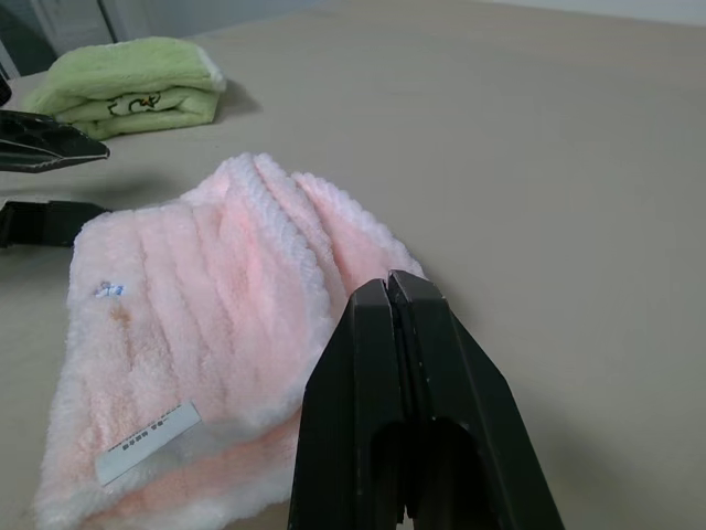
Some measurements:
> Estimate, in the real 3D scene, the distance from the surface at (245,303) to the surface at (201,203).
around 3.3 in
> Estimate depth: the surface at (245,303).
around 6.4 in
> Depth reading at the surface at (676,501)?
around 4.6 in
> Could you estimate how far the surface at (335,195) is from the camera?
around 7.7 in
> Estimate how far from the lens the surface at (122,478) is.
around 4.2 in
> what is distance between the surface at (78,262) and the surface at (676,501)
around 8.8 in
